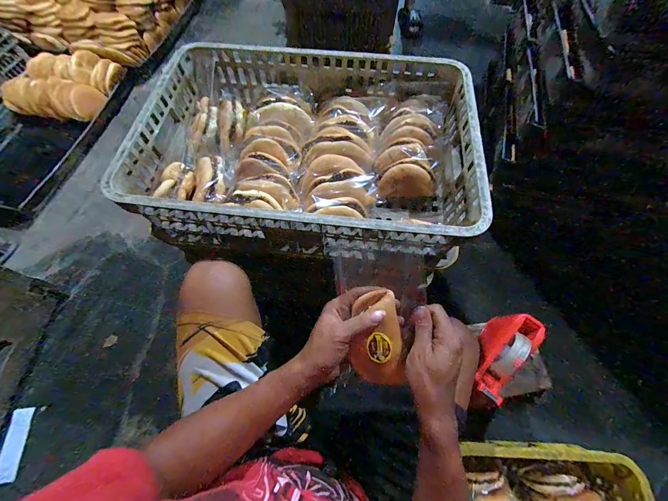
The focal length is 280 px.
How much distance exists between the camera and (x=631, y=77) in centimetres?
54.2

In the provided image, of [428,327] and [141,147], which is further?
[141,147]

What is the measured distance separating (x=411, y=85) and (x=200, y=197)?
19.74 inches

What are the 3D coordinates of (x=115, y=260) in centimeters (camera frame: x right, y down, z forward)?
(-77.4, 3.6, 99.5)

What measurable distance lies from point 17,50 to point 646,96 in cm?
233.8

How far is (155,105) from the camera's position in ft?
1.74

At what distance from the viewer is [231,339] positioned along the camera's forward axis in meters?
0.44

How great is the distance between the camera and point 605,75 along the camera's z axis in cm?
58.6

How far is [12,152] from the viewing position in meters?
1.22

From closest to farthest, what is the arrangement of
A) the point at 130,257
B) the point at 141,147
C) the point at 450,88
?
the point at 141,147 → the point at 450,88 → the point at 130,257

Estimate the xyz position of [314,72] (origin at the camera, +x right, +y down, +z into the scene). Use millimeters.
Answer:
(-42, -393, 622)

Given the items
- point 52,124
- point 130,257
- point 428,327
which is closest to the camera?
point 428,327

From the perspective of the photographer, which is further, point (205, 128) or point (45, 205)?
point (45, 205)

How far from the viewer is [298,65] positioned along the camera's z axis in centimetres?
61.9

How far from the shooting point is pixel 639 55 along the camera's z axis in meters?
0.53

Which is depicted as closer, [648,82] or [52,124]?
[648,82]

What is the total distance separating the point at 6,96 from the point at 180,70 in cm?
131.7

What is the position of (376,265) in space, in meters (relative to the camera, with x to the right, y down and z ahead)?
(0.079, 0.028, 0.520)

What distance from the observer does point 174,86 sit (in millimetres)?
575

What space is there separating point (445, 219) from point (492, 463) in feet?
1.95

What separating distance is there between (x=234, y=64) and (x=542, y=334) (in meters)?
0.87

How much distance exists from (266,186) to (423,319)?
35.2cm

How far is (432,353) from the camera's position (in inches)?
12.98
